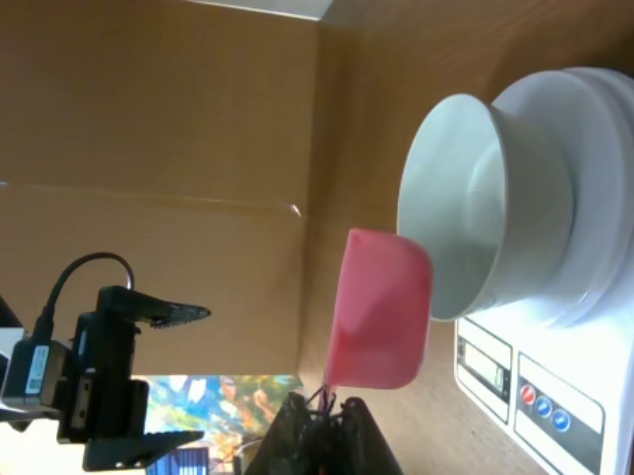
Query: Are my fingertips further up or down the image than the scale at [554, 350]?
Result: Down
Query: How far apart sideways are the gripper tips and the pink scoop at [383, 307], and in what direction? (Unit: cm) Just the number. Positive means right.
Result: 1.1
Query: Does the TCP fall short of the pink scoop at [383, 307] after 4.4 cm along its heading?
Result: No
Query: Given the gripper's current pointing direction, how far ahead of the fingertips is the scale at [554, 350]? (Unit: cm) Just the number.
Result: 13.1
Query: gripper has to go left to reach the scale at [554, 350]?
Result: No
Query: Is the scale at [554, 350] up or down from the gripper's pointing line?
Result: down
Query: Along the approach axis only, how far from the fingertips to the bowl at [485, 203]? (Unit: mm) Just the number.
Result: 198
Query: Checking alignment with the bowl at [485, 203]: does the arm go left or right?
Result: right
